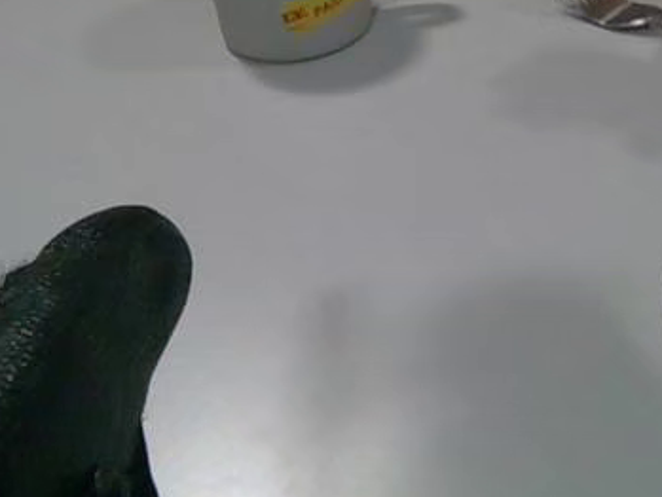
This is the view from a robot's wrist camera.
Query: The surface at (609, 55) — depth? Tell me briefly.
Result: 31.3 cm.
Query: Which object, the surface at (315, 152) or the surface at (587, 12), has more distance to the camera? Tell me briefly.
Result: The surface at (587, 12) is the farther one.
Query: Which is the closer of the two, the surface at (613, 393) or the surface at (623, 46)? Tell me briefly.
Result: The surface at (613, 393) is closest.
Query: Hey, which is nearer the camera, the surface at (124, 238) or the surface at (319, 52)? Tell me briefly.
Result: It looks like the surface at (124, 238) is nearer.
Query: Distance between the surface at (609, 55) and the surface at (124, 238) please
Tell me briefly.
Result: That's roughly 27.6 cm.
